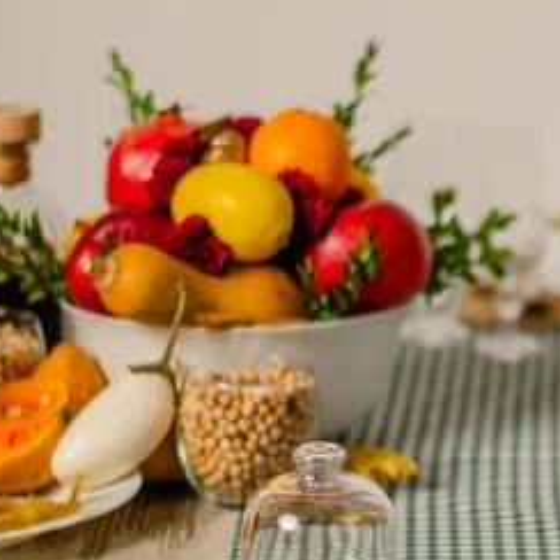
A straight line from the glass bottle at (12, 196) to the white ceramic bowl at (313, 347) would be 1.1 feet long.
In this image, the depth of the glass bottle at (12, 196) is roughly 7.5 feet.
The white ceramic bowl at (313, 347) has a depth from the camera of 7.0 feet.
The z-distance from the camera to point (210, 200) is 7.0 feet.
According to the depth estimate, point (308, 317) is 7.1 feet from the camera.
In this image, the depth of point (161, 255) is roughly 6.9 feet.
